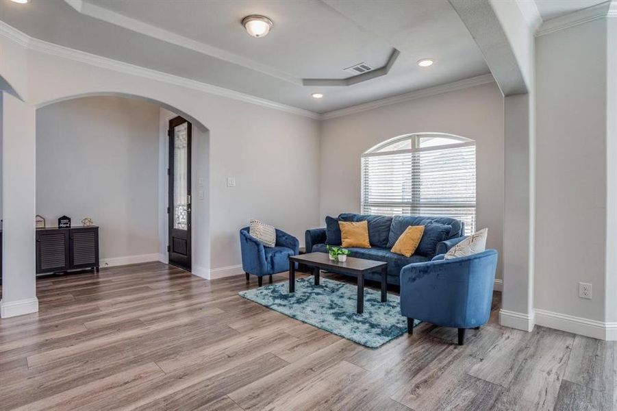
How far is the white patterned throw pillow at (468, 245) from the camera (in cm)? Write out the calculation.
Edges: (443, 257), (487, 236)
Actual size ~ 43.0 cm
Apparent size = sqrt((487 - 443)**2 + (257 - 236)**2) = 49 px
Focal length ~ 330 px
Distance from the camera = focal length * actual size / apparent size = 330 * 43.0 / 49 = 289.6 cm
